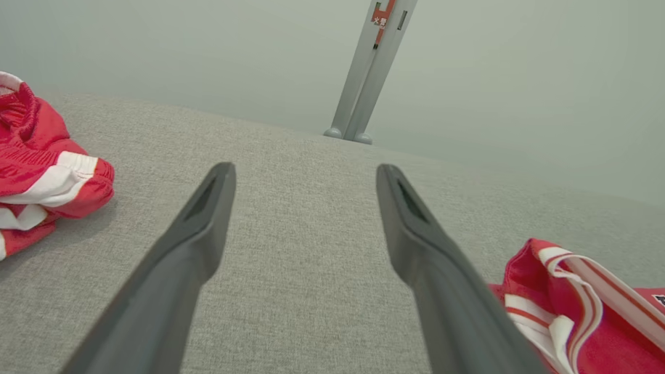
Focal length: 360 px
> Would you say the garment near column 629, row 343 sits under 17 inches away from the camera? True or false?
true
> Pick the farther one: pixel column 406, row 239 or pixel column 6, row 274.
I'd go with pixel column 6, row 274.
> Camera distance of pixel column 489, row 1? Report lengths in inches.
That's 25.3 inches.
> If you measured straight from pixel column 621, row 324 to the garment near column 629, row 343 with a ruler, what would you get? Report lengths in inches.
Just about 0.5 inches.
